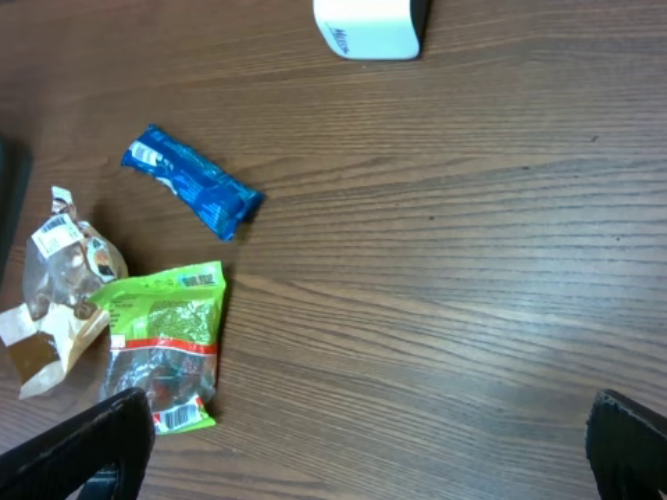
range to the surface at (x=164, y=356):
436mm.
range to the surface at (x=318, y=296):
409mm.
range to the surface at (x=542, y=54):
349mm.
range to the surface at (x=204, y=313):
437mm.
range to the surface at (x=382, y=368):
372mm.
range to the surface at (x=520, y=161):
345mm.
